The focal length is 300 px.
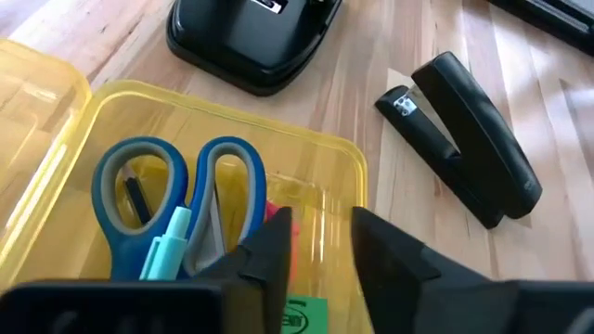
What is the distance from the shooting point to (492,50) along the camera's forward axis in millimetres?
303

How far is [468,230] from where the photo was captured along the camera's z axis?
0.19 meters

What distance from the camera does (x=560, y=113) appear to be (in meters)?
0.29

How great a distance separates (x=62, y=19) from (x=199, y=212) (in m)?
0.14

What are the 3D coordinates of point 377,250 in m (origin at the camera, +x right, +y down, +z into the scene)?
(0.021, 0.021, 0.079)

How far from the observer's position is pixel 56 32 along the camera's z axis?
6.21 inches

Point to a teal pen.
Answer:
(167, 245)

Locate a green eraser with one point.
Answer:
(302, 315)

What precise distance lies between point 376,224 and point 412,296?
29 millimetres

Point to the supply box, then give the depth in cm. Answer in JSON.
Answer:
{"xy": [232, 115], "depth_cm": 16.6}

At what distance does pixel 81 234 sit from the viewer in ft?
0.41

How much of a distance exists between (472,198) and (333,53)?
13.8cm

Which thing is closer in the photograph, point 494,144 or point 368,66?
point 494,144

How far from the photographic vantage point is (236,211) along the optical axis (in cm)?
14.7

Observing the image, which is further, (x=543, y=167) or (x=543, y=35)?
(x=543, y=35)

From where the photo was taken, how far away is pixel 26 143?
13.1cm

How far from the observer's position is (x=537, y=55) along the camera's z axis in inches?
13.10

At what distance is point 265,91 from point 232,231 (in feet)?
0.28

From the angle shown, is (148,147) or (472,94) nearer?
(148,147)

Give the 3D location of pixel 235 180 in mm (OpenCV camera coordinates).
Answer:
(-32, 6, 153)
